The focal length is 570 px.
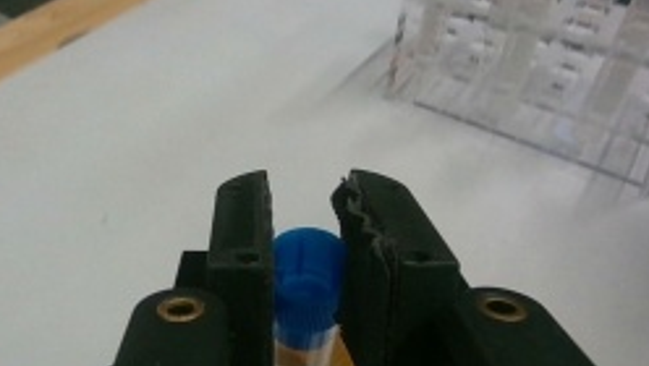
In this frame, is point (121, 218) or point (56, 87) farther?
point (56, 87)

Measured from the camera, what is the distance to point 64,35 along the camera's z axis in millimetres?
433

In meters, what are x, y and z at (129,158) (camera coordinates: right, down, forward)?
(-0.108, -0.014, 0.306)

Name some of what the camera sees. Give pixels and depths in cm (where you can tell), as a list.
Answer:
- clear plastic rack [616, 111]
- blue cap [304, 325]: 8.9 cm

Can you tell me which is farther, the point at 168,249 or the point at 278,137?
the point at 278,137

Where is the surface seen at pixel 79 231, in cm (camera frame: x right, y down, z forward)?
(-11.9, 2.4, 26.4)

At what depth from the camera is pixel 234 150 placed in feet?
1.04

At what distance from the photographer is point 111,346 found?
8.74 inches

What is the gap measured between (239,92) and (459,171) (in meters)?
0.14

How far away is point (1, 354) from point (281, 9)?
0.32 meters

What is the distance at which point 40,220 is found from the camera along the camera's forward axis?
0.874 feet

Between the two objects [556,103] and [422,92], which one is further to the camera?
[422,92]

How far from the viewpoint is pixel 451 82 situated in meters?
0.35

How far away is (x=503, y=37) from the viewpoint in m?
0.31

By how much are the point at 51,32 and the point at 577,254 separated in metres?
0.40

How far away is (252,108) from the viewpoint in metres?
0.35

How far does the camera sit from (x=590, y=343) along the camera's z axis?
0.808 ft

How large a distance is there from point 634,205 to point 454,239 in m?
0.10
